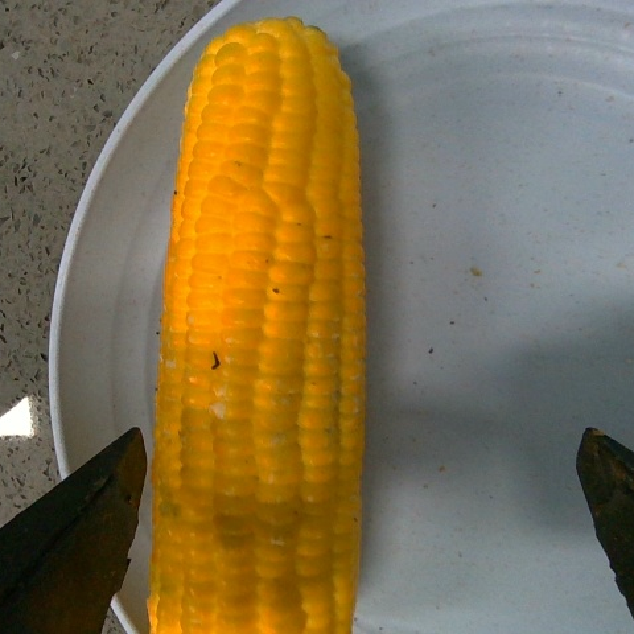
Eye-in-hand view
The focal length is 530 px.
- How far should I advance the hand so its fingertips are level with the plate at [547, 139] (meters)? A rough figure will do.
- about 0.06 meters
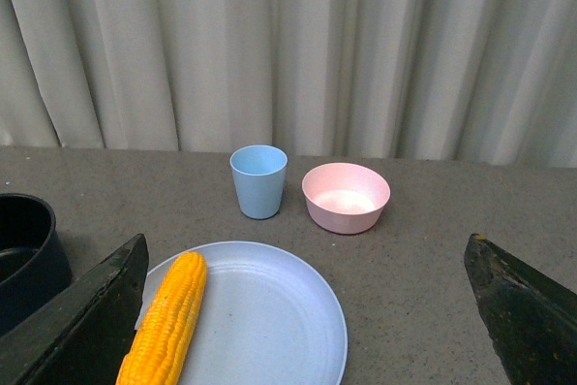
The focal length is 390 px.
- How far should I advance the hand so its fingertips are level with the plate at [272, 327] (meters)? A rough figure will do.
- about 0.17 meters
